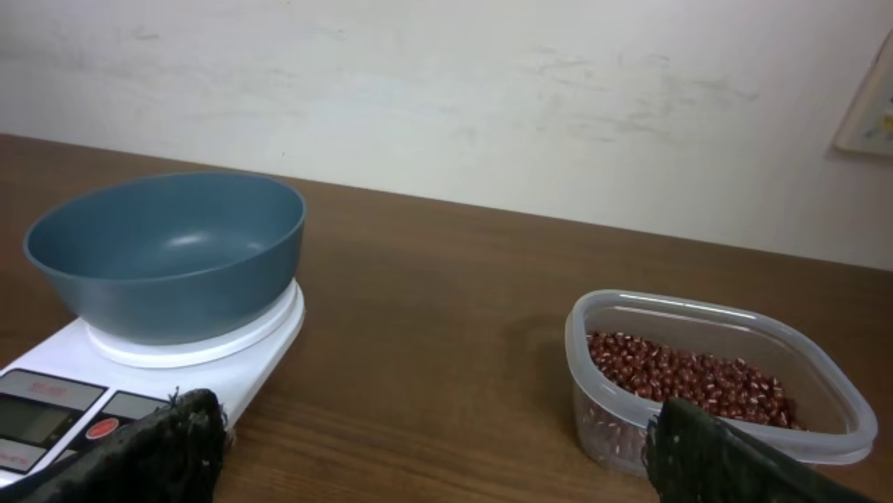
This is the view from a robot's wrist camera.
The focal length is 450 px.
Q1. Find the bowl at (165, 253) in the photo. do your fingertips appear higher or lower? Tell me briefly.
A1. The fingertips are lower in the photo.

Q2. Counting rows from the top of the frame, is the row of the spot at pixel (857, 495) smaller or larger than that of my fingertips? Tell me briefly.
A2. The row number is larger for the spot at pixel (857, 495).

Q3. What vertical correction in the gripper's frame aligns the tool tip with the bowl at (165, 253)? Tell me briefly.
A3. It's 85 mm down in the gripper's frame.

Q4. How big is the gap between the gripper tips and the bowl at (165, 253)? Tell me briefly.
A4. I estimate 359 mm.

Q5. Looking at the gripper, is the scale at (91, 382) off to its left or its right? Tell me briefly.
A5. Looks like left.

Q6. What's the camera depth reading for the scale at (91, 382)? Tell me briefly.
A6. 281 mm.

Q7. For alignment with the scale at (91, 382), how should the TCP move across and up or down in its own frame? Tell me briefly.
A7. Go 221 mm to the left and 121 mm down.

